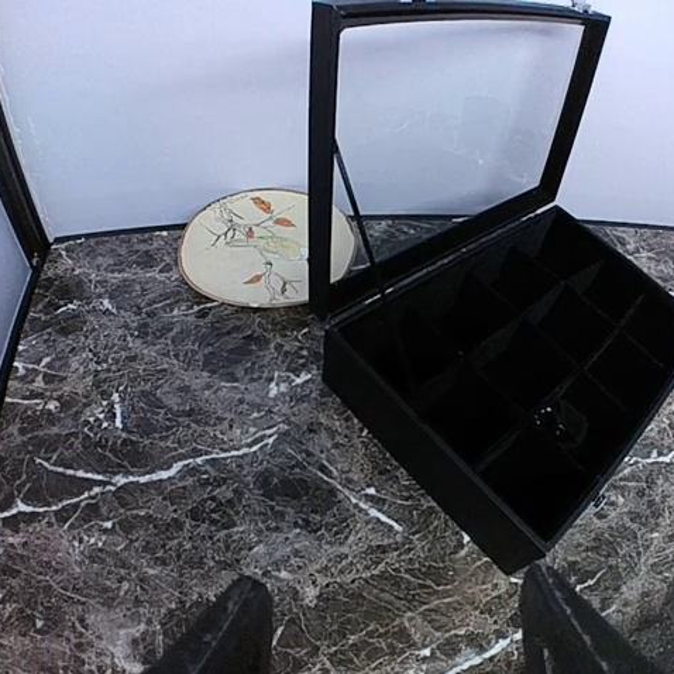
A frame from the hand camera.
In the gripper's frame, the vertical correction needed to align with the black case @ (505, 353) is 11.4 centimetres down.
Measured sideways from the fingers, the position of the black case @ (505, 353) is 11.3 centimetres to the right.
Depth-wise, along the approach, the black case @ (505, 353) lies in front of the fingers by 36.0 centimetres.
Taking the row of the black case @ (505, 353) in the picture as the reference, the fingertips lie below it.
